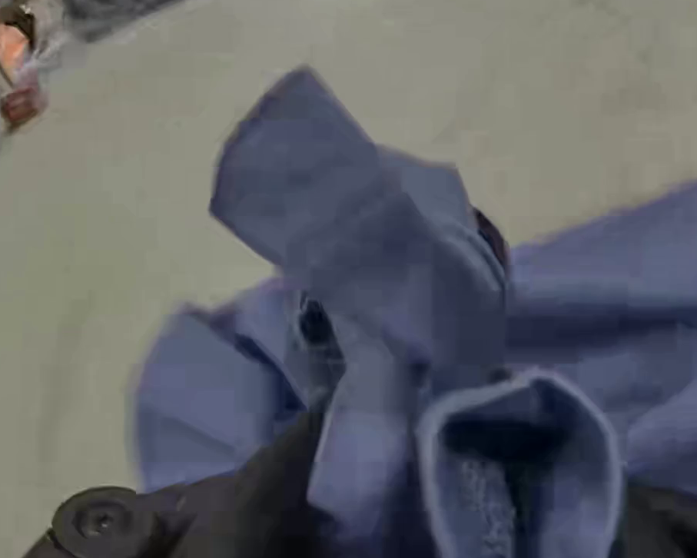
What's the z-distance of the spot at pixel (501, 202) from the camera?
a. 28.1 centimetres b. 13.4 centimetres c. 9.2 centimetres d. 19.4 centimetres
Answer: d. 19.4 centimetres
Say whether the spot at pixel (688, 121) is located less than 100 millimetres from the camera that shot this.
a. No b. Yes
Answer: a. No
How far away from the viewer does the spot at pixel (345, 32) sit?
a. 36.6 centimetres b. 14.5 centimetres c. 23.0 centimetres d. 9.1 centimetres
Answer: a. 36.6 centimetres
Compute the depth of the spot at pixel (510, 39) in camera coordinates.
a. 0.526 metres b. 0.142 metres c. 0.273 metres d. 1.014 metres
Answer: c. 0.273 metres
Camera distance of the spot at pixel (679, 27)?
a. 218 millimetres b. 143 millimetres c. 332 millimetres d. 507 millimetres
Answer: a. 218 millimetres
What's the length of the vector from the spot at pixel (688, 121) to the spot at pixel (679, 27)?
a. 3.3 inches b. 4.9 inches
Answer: b. 4.9 inches
